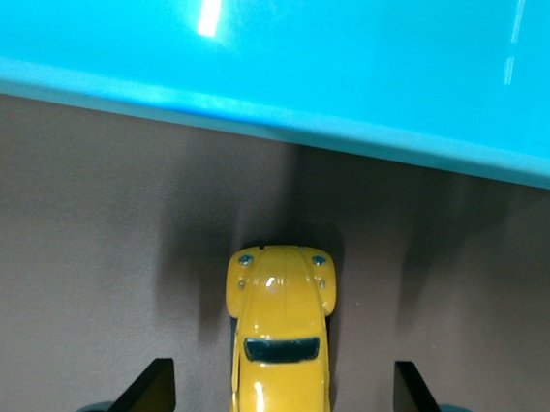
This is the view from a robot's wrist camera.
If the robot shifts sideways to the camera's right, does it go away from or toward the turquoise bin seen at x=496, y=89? Toward.
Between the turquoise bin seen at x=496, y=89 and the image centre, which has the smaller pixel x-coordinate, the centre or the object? The centre.
